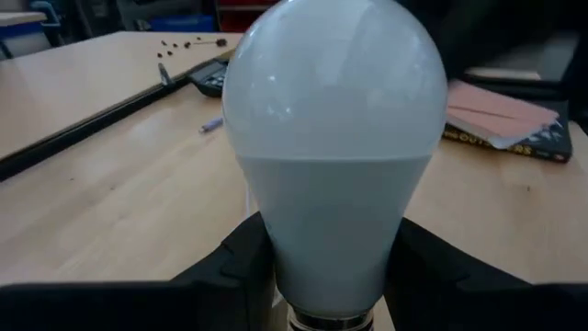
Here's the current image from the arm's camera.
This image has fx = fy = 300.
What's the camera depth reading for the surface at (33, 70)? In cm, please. 83.1
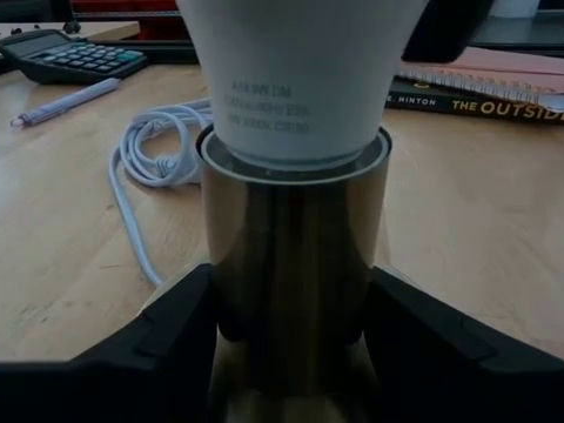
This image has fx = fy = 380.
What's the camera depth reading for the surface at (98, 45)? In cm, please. 53.7
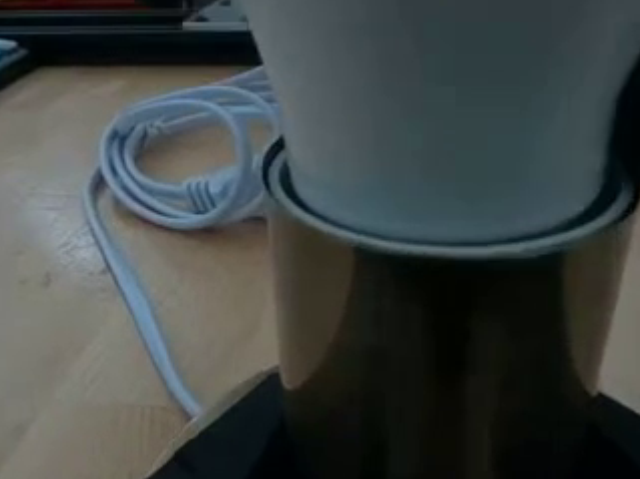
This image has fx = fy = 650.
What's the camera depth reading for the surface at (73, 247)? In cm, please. 21.7
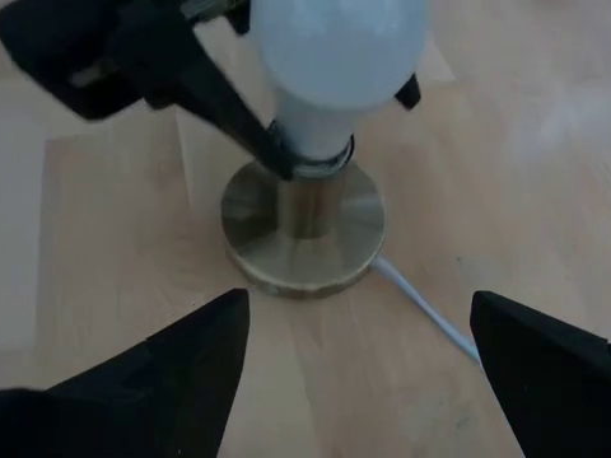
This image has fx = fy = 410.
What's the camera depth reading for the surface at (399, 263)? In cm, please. 25.0
